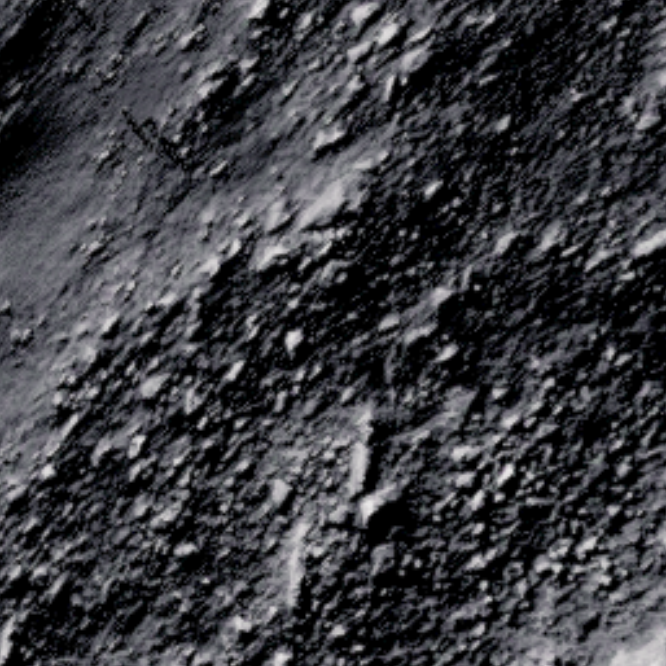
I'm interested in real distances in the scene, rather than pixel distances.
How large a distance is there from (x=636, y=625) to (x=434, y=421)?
442mm

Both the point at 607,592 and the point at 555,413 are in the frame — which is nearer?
the point at 607,592

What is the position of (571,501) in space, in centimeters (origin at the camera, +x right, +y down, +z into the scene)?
(34, 25, 136)

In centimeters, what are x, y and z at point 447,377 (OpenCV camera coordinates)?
(19, 8, 156)

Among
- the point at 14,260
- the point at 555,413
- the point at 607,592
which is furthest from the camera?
the point at 14,260

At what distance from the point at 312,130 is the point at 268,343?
0.58 m

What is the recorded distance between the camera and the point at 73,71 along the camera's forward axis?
116 inches

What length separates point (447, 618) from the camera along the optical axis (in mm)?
1366

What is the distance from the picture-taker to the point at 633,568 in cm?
128

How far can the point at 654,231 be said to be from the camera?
4.93ft

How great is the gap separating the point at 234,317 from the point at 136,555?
1.89 ft

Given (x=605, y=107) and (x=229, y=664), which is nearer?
(x=229, y=664)

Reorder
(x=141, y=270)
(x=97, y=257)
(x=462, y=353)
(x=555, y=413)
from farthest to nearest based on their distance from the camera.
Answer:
(x=97, y=257) > (x=141, y=270) > (x=462, y=353) > (x=555, y=413)

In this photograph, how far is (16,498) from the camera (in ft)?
6.61

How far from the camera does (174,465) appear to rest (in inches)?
70.6

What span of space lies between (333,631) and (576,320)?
0.66m

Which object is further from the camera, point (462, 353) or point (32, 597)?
point (32, 597)

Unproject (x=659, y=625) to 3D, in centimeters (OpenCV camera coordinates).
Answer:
(41, 39, 123)

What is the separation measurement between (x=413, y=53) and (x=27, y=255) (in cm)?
133

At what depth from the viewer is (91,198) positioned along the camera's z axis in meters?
2.48

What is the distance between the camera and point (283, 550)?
61.5 inches

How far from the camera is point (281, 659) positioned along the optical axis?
1.46 metres

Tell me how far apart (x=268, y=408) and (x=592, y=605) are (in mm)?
706
